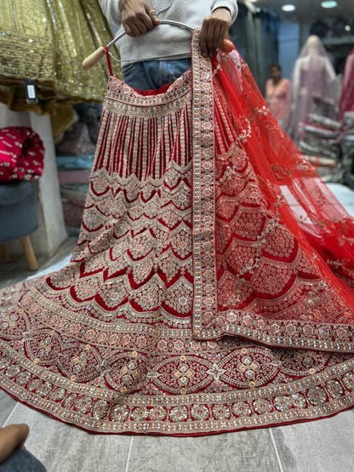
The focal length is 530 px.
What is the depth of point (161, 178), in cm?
241.9
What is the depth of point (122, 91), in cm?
245.9
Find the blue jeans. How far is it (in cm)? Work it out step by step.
Location: (154, 72)
Endpoints: (123, 78), (190, 66)
Apparent span = sqrt((190 - 123)^2 + (78 - 66)^2) = 68 px
True span: about 30.9 cm
Distance = focal length * true span / apparent span = 530 * 30.9 / 68 = 240.8 cm
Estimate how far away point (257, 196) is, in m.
2.330
